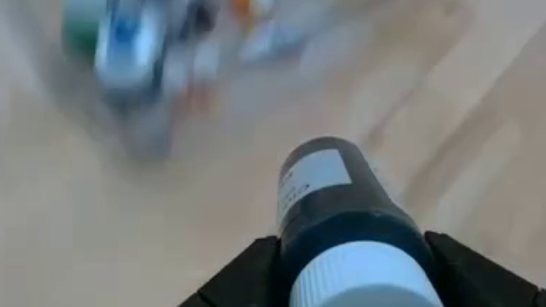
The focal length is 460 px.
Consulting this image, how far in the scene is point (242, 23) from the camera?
364 mm

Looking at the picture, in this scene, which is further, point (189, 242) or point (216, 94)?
point (216, 94)

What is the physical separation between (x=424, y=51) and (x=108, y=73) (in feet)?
0.808

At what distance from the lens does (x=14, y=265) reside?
272 millimetres

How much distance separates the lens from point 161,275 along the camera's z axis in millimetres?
281

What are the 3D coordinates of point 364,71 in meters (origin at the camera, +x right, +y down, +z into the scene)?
(0.073, -0.065, 0.363)

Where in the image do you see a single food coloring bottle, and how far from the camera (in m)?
[351, 260], 0.081 m

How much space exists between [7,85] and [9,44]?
0.033 m

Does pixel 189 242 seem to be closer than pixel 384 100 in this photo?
Yes

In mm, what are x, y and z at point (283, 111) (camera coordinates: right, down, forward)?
(8, -30, 338)

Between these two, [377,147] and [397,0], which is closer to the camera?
[377,147]

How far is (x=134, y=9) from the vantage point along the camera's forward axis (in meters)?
0.306

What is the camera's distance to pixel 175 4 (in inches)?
14.26

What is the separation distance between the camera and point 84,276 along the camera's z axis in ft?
0.902

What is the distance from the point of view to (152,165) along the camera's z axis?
308 millimetres

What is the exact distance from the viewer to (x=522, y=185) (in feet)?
1.123

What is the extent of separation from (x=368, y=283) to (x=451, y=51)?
35.5cm

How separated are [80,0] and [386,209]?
0.880ft
